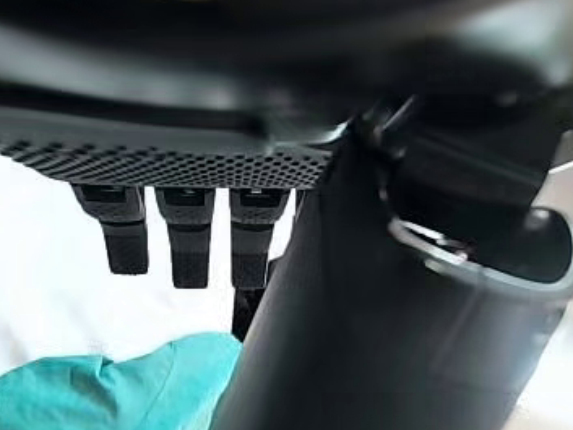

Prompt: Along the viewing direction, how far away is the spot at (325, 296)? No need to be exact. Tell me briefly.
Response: Its depth is about 60 millimetres.

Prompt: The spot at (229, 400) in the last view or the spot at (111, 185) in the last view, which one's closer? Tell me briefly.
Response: The spot at (229, 400) in the last view is the nearer one.

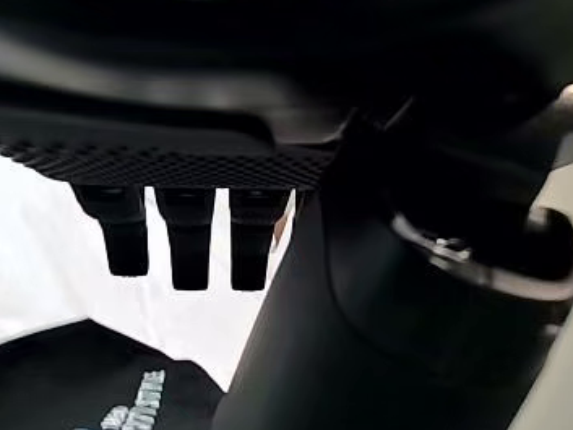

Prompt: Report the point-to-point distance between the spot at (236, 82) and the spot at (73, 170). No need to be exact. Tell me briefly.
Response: Best guess: 37 millimetres.

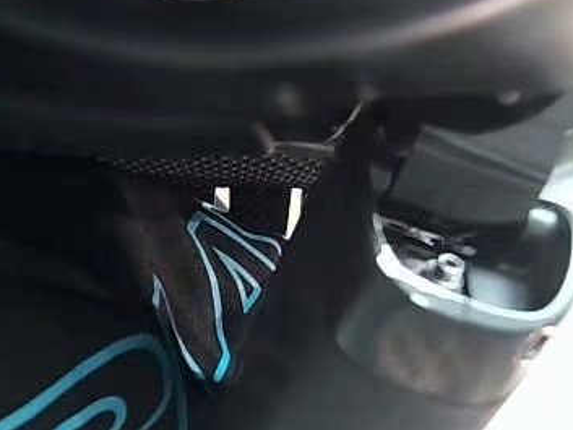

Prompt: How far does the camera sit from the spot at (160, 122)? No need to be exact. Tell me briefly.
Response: It's 61 millimetres away.

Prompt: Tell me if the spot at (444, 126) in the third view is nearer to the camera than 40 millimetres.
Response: No

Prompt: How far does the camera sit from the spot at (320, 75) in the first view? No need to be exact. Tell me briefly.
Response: About 56 millimetres.

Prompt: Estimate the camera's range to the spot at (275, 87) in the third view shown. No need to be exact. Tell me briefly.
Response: It's 55 millimetres away.

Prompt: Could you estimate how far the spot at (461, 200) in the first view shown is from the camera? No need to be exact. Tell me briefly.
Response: 64 millimetres, roughly.

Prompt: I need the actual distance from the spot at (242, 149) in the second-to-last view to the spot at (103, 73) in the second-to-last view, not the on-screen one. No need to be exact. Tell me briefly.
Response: ~22 millimetres

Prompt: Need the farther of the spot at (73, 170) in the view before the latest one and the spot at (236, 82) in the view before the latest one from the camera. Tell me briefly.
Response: The spot at (73, 170) in the view before the latest one, it's more distant.

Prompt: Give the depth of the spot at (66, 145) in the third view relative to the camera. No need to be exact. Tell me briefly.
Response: Approximately 67 millimetres.

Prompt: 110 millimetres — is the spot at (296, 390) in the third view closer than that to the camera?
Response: Yes

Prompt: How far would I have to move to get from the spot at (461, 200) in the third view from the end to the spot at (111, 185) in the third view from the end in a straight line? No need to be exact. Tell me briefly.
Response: About 66 millimetres, straight-line.

